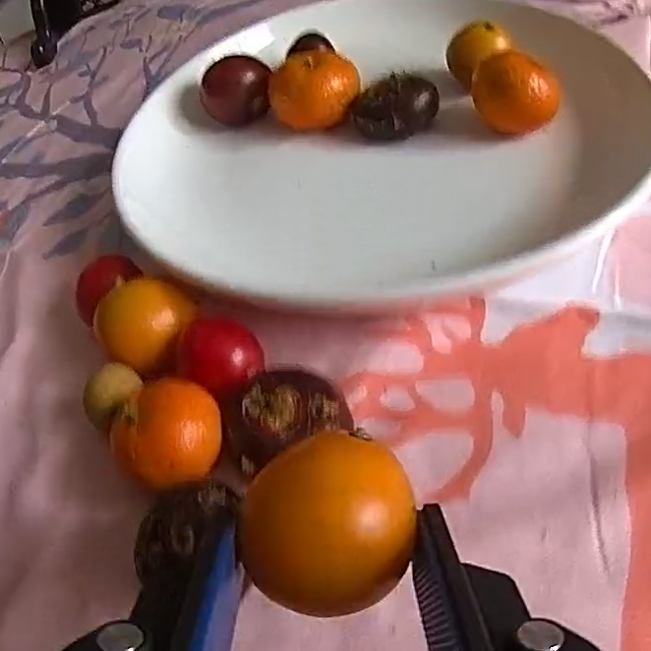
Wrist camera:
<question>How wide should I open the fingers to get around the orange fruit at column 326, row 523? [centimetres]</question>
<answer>approx. 3.3 cm</answer>
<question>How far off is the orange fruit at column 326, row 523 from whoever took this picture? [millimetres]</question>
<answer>approx. 104 mm</answer>
